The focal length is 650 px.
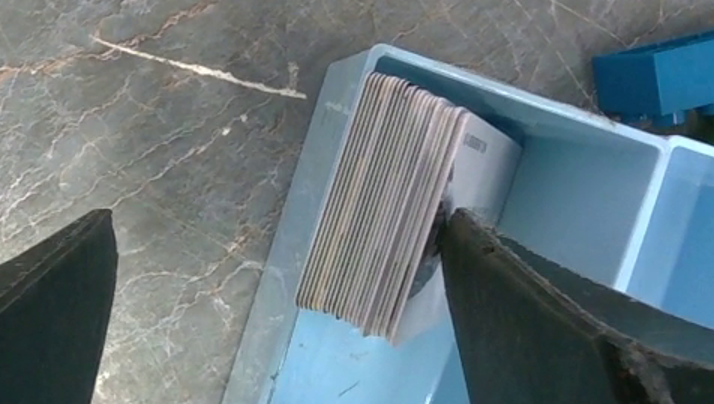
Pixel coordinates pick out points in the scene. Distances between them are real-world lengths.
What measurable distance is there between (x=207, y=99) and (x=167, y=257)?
0.053m

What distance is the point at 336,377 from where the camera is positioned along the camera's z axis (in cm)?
22.4

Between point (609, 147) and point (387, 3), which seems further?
point (387, 3)

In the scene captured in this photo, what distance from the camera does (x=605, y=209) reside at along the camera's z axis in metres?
0.168

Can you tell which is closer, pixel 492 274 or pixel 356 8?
pixel 492 274

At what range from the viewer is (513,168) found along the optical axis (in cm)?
20.1

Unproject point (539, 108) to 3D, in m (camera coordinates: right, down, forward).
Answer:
(0.040, -0.021, 0.149)

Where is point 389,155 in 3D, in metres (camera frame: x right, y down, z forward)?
(0.007, -0.010, 0.139)

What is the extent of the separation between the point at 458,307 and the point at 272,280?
0.077 m

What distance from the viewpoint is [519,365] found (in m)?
0.106

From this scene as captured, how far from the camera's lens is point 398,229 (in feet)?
0.463

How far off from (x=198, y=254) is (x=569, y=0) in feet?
0.495

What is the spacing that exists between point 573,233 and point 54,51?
15.8 centimetres

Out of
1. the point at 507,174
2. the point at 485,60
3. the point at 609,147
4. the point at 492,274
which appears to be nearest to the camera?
the point at 492,274

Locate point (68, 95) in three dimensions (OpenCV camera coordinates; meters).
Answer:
(-0.090, -0.033, 0.191)

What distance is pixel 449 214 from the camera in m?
0.149

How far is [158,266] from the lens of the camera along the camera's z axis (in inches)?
8.16

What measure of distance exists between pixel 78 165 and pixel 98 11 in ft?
0.159

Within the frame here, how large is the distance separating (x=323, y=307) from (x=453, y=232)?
32 mm

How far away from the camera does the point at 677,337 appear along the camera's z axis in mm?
84

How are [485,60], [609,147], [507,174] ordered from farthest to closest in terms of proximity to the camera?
[485,60] → [507,174] → [609,147]

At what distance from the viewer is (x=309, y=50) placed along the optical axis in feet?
0.676
